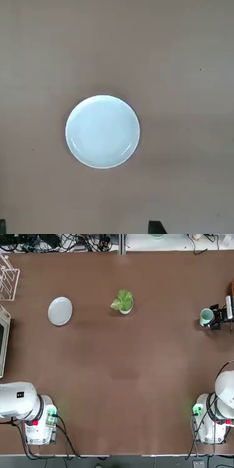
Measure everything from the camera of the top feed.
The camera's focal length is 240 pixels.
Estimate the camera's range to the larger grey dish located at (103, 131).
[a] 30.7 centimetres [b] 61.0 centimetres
[b] 61.0 centimetres
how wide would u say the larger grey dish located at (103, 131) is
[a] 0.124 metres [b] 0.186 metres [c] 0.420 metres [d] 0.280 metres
[b] 0.186 metres
